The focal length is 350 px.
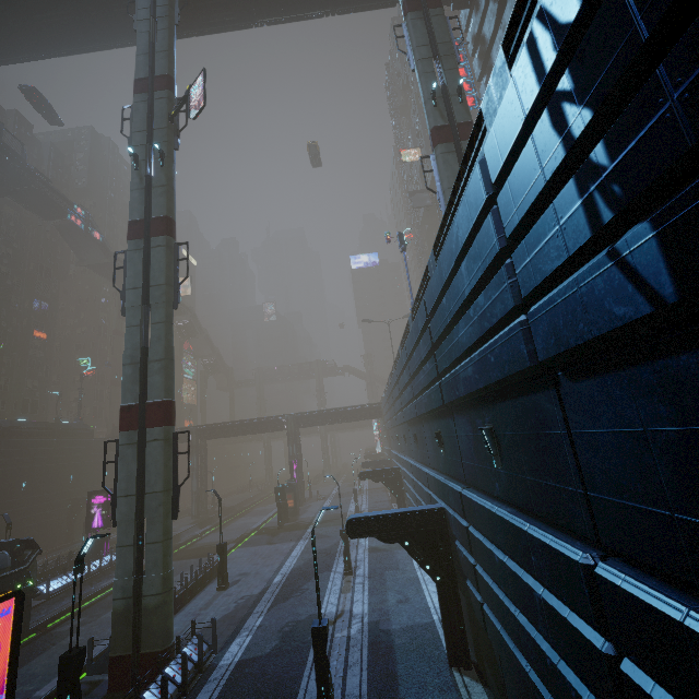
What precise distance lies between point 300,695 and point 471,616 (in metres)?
6.02

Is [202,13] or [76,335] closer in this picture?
[202,13]

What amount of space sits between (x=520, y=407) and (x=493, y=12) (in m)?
35.9

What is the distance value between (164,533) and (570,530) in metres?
14.1

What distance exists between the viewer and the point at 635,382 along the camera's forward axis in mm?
3375

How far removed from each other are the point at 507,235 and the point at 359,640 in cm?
1589

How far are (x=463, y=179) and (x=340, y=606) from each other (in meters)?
18.7

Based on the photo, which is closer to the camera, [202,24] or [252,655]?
[252,655]

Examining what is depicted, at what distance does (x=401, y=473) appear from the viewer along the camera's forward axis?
97.6ft

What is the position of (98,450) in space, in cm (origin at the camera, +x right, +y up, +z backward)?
(-3434, -1384, -4788)

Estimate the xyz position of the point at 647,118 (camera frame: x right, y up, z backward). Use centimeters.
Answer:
(226, 175, -265)

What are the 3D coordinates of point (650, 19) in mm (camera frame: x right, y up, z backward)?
(2173, 2385, -2523)

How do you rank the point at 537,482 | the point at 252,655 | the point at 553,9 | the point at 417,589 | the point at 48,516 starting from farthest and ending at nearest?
the point at 48,516, the point at 417,589, the point at 252,655, the point at 537,482, the point at 553,9

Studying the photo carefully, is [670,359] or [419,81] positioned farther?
[419,81]

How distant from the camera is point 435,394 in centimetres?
1169

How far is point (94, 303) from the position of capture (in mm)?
65125

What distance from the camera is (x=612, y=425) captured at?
3.77 meters

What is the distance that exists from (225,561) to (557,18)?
84.9 ft

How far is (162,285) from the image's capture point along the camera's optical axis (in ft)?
52.9

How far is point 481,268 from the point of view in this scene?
6.29 meters

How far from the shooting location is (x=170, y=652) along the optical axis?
41.9 ft

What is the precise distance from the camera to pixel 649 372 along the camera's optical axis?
10.5 feet

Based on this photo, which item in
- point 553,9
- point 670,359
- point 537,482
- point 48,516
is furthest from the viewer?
point 48,516
